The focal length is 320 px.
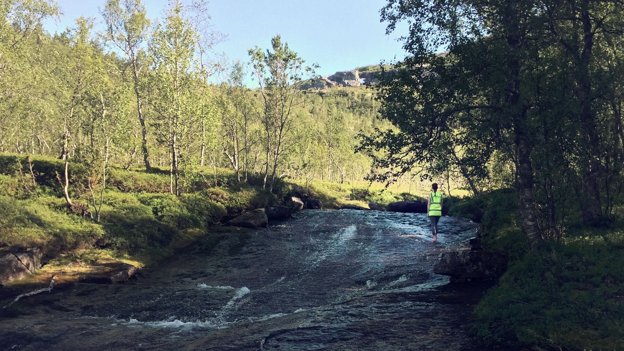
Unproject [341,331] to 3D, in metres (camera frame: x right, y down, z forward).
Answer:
(0.81, 4.31, 8.95)

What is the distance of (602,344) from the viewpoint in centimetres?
675

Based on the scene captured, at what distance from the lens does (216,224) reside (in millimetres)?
28891

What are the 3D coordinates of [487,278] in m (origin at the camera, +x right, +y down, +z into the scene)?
(6.86, 4.04, 12.67)

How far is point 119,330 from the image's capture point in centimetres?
968

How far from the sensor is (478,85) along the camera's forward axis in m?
11.8

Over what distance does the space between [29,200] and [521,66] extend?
27537 mm

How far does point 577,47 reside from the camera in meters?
12.1

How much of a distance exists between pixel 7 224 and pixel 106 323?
1053cm

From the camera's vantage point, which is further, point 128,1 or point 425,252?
point 128,1

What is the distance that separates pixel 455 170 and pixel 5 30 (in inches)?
1576

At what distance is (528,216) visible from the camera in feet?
40.0

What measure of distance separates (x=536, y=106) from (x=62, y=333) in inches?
676

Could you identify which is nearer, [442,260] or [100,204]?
[442,260]

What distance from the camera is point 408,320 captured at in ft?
30.9

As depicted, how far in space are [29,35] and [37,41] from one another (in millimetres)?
11920

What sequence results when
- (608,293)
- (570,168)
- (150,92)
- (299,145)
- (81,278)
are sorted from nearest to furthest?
(608,293), (570,168), (81,278), (150,92), (299,145)

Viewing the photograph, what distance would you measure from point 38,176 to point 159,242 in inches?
589

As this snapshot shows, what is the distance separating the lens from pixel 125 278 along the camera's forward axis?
15258mm

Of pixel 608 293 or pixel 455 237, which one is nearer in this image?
pixel 608 293

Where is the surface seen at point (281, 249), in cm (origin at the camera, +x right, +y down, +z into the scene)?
(-204, 492, 2155)

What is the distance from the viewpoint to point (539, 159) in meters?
11.2

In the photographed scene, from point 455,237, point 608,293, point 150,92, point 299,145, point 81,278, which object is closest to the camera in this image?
point 608,293
